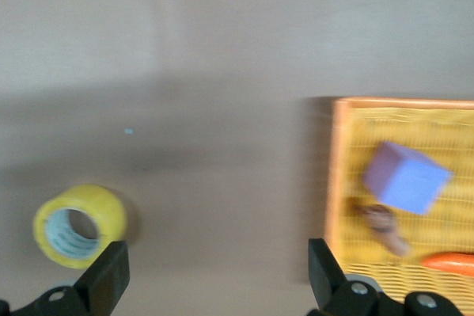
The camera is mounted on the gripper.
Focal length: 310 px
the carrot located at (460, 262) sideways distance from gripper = 31.8 cm to the right
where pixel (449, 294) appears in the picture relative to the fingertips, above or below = below
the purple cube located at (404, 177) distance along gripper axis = 18.5 cm
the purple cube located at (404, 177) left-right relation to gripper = right
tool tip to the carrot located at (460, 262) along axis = 23.8 cm
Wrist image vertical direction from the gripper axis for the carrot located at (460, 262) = down
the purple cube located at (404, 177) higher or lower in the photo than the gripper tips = higher
